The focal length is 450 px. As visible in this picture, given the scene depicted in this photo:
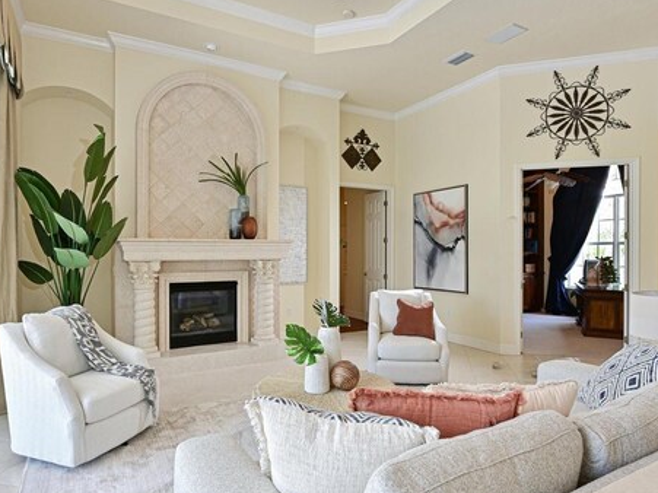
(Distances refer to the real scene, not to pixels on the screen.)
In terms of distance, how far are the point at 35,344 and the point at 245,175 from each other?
2.95 metres

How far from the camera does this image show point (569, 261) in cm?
887

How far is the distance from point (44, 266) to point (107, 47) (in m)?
2.27

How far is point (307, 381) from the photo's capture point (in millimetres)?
2689

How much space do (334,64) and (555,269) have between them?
6510mm

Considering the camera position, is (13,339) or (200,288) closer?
(13,339)

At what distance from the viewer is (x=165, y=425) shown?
311 cm

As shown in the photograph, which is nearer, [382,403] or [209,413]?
[382,403]

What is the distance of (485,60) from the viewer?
16.7 feet

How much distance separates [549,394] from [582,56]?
490 centimetres

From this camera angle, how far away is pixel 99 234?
12.4 feet

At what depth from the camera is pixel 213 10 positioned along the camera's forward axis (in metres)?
4.20

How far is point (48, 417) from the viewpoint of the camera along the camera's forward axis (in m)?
2.44

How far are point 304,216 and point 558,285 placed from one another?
5.76 metres

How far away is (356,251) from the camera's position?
318 inches

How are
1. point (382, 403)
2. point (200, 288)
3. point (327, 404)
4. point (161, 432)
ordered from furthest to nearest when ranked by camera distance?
point (200, 288) > point (161, 432) > point (327, 404) > point (382, 403)

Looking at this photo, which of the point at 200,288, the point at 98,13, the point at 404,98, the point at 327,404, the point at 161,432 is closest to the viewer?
the point at 327,404

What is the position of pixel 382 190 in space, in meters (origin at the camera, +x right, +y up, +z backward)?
(0.81, 0.86, -7.00)

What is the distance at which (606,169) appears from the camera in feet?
27.0

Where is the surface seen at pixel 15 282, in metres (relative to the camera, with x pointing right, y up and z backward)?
(-2.55, -0.29, -3.53)

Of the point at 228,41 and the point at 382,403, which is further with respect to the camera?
the point at 228,41

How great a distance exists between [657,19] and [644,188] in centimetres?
165

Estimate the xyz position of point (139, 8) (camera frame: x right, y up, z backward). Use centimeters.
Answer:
(-164, 206, -384)
